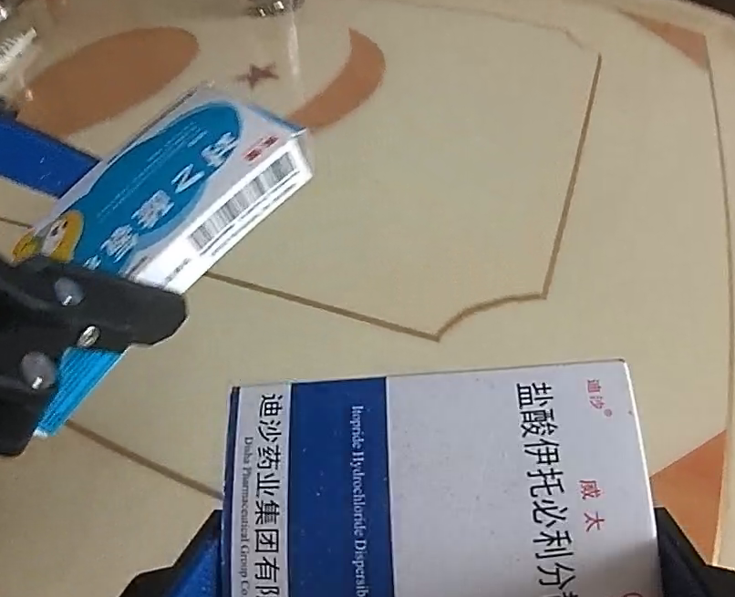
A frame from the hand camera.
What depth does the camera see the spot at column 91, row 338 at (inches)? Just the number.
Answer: 4.7
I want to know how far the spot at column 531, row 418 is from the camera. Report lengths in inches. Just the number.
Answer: 4.2
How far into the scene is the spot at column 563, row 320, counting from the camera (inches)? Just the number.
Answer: 10.0
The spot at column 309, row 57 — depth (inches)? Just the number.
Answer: 16.8
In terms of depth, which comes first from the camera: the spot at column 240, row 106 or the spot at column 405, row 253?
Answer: spot at column 240, row 106
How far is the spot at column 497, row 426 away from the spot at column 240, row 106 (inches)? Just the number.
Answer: 4.8
